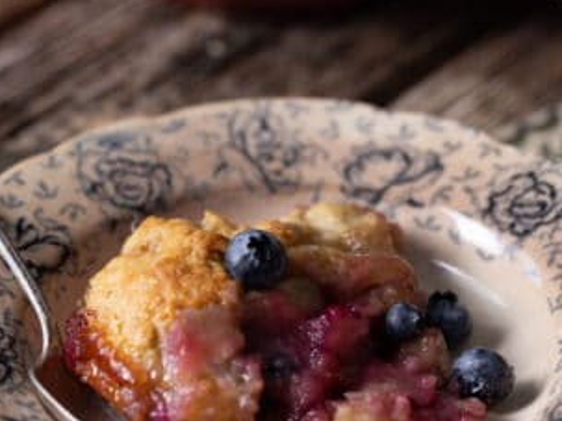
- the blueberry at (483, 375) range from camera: 544 millimetres
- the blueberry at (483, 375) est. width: 16 millimetres
